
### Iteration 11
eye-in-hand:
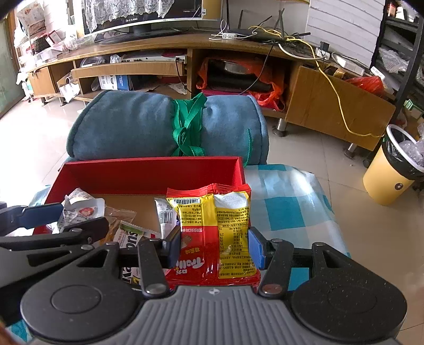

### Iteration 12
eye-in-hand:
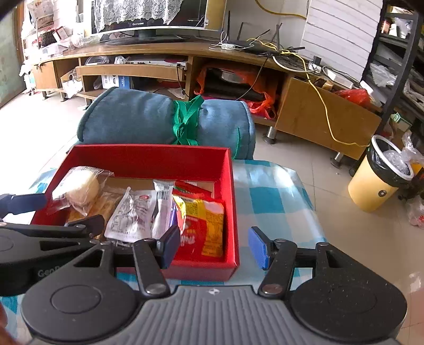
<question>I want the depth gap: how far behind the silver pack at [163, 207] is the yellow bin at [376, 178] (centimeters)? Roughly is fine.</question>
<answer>~31 cm</answer>
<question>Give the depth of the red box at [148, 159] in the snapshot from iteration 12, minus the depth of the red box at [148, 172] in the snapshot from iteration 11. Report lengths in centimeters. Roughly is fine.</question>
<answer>4 cm</answer>
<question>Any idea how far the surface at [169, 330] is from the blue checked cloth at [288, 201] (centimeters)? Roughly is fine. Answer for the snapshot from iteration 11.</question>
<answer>~28 cm</answer>
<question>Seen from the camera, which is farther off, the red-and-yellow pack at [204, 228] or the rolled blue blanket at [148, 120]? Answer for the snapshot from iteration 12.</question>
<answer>the rolled blue blanket</answer>
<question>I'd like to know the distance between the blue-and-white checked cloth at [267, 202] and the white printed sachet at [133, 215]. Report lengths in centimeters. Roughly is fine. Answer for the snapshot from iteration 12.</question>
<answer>~21 cm</answer>
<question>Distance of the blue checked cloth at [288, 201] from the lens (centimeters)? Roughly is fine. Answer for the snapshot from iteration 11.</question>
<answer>~29 cm</answer>
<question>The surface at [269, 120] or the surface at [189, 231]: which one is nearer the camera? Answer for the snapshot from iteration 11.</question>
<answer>the surface at [189, 231]</answer>
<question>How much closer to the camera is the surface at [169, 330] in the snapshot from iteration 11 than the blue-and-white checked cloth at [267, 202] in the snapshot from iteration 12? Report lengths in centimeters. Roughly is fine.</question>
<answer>28 cm</answer>
